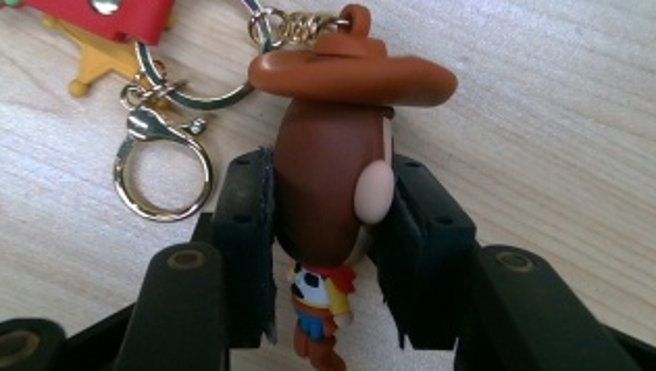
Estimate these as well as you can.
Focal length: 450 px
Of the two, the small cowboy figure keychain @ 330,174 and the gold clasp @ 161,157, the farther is the gold clasp.
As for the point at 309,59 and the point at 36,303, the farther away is the point at 36,303.
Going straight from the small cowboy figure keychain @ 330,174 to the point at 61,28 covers 7.4 cm.
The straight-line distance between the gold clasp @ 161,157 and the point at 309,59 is 5.5 cm.
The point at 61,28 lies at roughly 9.7 cm from the camera.
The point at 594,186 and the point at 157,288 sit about 10.8 cm from each other.
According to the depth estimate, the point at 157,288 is 6.1 cm from the camera.
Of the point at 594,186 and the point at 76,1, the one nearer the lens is the point at 76,1.
